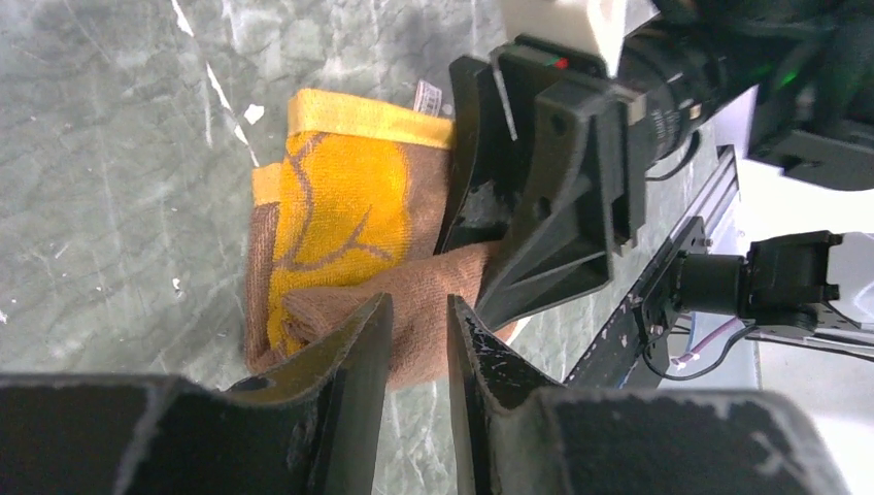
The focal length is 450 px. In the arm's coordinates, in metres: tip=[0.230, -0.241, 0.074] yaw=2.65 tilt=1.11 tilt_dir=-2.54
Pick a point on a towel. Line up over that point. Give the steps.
Towel: at (350, 196)
Spot straight below the gripper: (333, 293)
Error right in the picture ≈ 0.005 m
Error up in the picture ≈ 0.042 m
Picture right, in the arm's axes = (cos(yaw), sin(yaw)) = (cos(2.65), sin(2.65)) = (-0.882, 0.472)
Picture up, in the arm's axes = (-sin(yaw), cos(yaw)) = (-0.472, -0.882)
Move = error right · picture right + error up · picture up = 0.005 · (-0.882, 0.472) + 0.042 · (-0.472, -0.882) = (-0.024, -0.035) m
New position = tip + move = (0.230, -0.241) + (-0.024, -0.035) = (0.206, -0.276) m
Distance to move = √((-0.024)² + (-0.035)²) = 0.042 m
Lined up before the move (within 0.02 m)? 0.042 ≥ 0.02, so no
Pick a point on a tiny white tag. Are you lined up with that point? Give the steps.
Tiny white tag: at (429, 93)
Spot straight below the gripper: (333, 293)
Error right in the picture ≈ 0.062 m
Error up in the picture ≈ 0.107 m
Picture right, in the arm's axes = (cos(yaw), sin(yaw)) = (cos(2.65), sin(2.65)) = (-0.882, 0.472)
Picture up, in the arm's axes = (-sin(yaw), cos(yaw)) = (-0.472, -0.882)
Move = error right · picture right + error up · picture up = 0.062 · (-0.882, 0.472) + 0.107 · (-0.472, -0.882) = (-0.105, -0.065) m
New position = tip + move = (0.230, -0.241) + (-0.105, -0.065) = (0.125, -0.306) m
Distance to move = √((-0.105)² + (-0.065)²) = 0.123 m
Lined up (within 0.02 m)? 0.123 ≥ 0.02, so no
